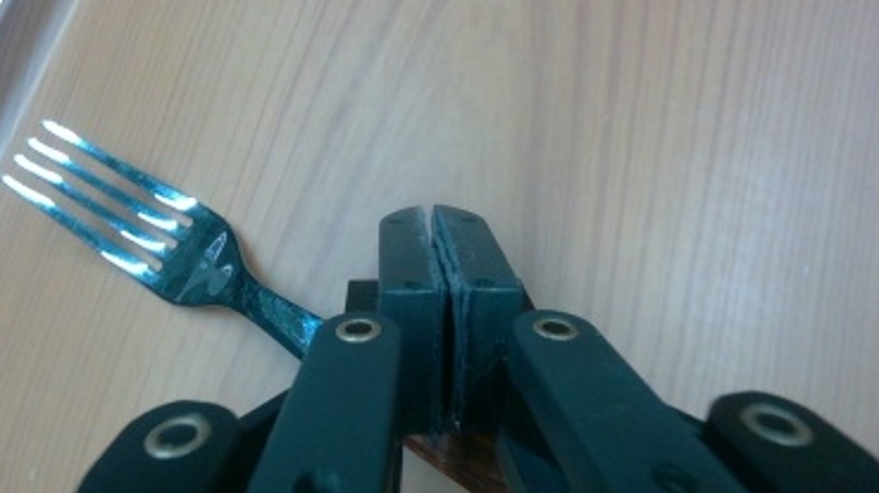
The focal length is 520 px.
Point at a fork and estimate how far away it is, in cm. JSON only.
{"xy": [177, 256], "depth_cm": 12.6}
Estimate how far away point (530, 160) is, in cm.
11.4
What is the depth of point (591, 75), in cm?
11.6
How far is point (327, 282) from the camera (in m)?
0.116
